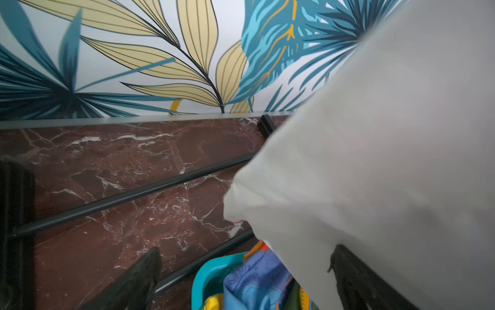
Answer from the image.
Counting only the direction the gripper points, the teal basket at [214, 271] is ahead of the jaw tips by 0.086 metres.
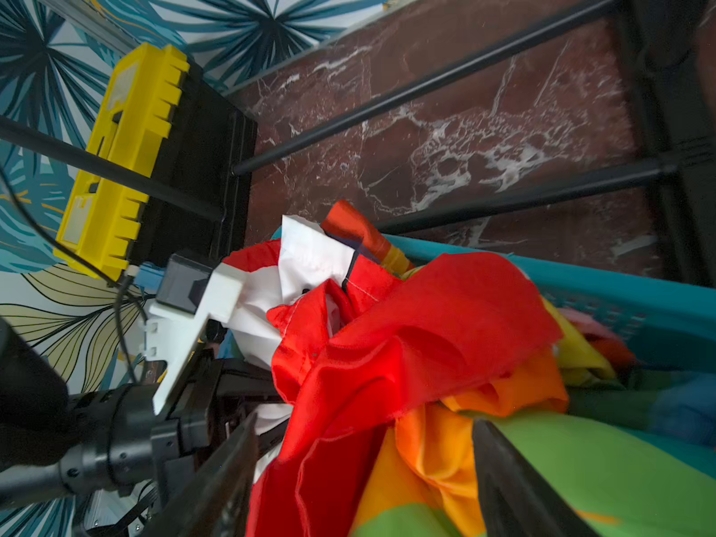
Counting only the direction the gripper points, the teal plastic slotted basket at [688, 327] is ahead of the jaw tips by 0.060 metres.
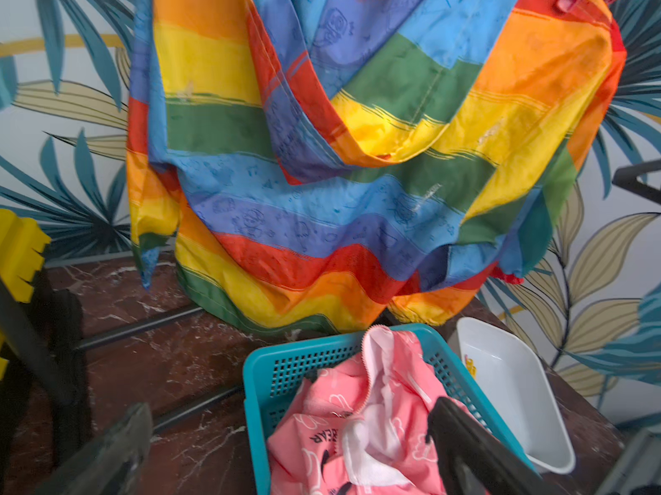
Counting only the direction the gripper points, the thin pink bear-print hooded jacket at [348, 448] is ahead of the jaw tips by 0.100 metres.
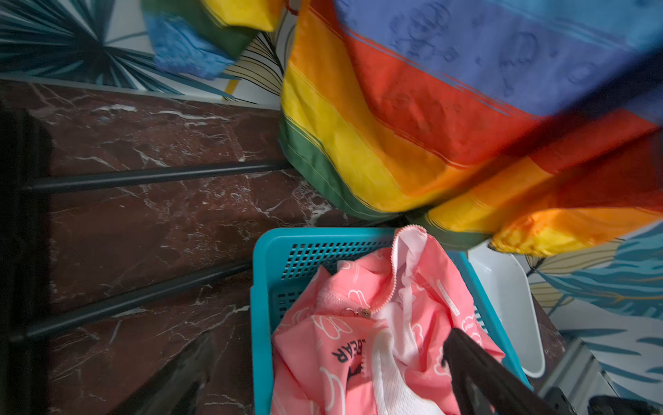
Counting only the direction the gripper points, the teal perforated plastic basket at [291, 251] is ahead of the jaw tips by 0.180 metres.
